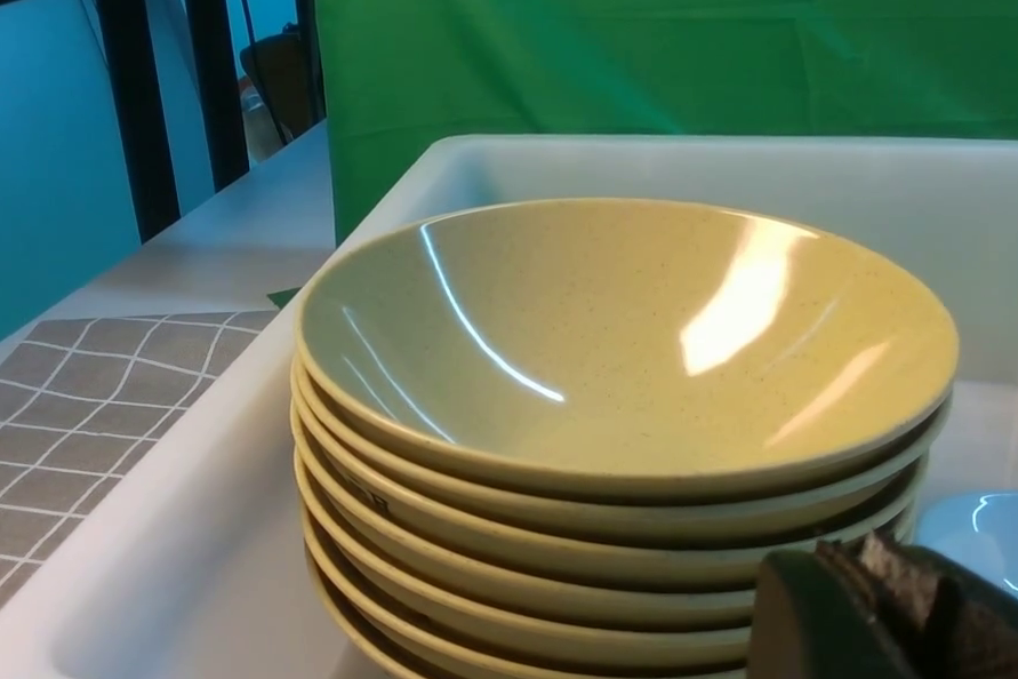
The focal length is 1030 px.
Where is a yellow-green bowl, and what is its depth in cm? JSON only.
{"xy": [615, 350], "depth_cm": 44.9}
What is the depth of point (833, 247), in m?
0.409
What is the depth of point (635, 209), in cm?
46.1
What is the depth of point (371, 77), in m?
0.744
